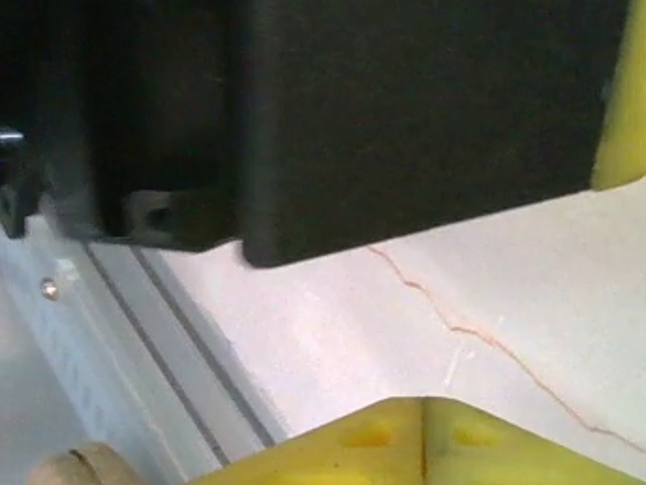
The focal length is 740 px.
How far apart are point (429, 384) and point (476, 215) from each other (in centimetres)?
9.1

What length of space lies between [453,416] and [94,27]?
5.6 cm

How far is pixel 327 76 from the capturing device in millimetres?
62

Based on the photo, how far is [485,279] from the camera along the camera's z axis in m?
0.133

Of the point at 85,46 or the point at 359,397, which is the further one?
the point at 359,397

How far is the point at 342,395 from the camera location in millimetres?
179

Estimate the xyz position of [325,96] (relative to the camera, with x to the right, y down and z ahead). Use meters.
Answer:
(0.000, -0.012, 0.062)

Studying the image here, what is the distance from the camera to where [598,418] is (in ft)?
0.396

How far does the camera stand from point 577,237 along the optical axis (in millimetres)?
115

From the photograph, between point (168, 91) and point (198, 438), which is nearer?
point (168, 91)

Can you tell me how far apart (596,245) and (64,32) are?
82 millimetres

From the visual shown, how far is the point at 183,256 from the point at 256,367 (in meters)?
0.043

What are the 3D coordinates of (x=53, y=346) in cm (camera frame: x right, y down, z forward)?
(-11.8, 4.5, 34.8)

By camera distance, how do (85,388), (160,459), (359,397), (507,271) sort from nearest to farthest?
(507,271) < (359,397) < (160,459) < (85,388)

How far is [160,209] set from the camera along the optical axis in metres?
0.079

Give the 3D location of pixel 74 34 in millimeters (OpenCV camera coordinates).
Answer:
(-22, -19, 68)

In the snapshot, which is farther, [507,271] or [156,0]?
[507,271]

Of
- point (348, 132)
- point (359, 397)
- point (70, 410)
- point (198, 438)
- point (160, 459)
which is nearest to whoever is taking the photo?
point (348, 132)

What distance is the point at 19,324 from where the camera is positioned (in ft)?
1.259

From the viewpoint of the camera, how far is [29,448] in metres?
0.431

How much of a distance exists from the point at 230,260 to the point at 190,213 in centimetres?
12.9

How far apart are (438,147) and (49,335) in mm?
315

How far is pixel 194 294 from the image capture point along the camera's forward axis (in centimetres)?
22.9
